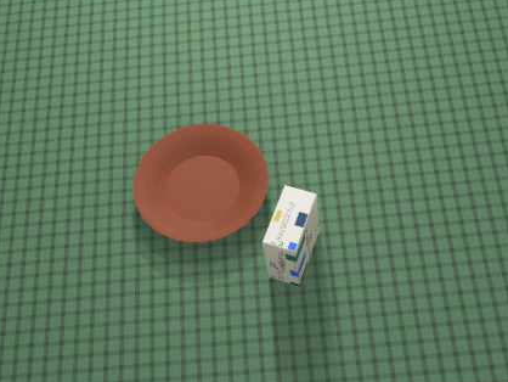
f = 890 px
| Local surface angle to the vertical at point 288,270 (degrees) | 0 |
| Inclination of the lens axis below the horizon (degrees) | 60 |
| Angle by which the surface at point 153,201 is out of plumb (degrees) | 63 |
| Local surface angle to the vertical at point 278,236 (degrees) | 90 |
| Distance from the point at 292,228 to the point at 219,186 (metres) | 0.147 |
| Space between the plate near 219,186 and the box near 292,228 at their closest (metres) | 0.031 |
